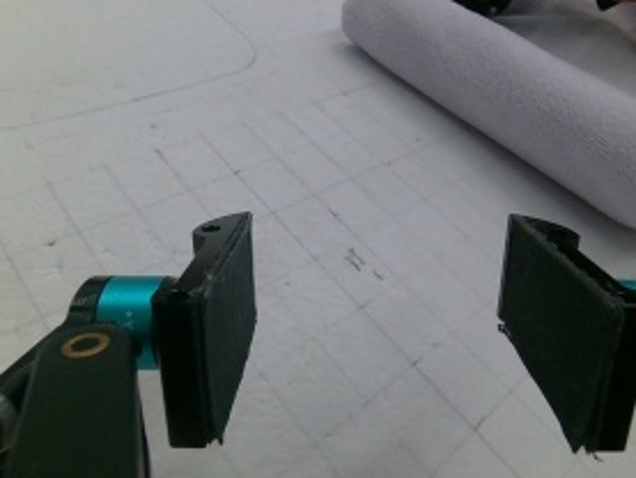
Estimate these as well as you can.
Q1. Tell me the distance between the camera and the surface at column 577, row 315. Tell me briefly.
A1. Its depth is about 3.0 inches.

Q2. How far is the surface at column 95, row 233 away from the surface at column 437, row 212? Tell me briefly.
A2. About 4.9 inches, straight-line.

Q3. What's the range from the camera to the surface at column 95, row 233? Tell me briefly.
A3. Approximately 6.1 inches.

